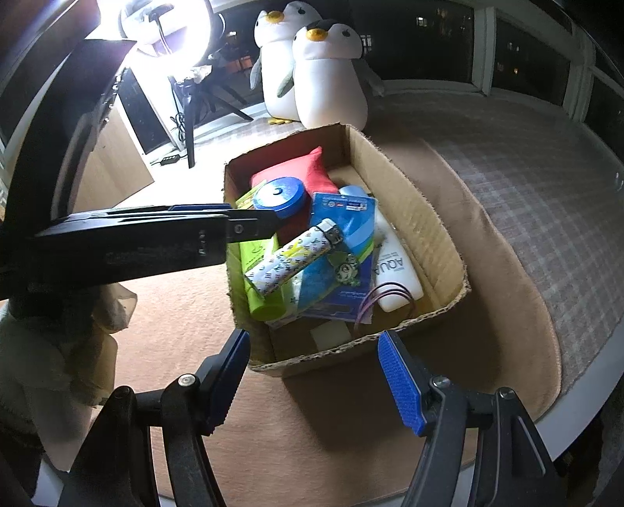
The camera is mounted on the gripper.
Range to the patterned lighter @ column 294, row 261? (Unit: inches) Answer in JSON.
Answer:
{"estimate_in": 6.7}
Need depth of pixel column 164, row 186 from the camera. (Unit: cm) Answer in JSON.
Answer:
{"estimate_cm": 41.0}
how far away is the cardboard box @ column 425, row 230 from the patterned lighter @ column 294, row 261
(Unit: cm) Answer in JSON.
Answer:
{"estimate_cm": 11.7}
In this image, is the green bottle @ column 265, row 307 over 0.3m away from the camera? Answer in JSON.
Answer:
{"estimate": false}
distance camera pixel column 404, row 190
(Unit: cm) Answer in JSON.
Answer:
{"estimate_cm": 20.7}
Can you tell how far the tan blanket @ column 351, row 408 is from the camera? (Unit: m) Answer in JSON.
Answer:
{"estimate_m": 0.171}
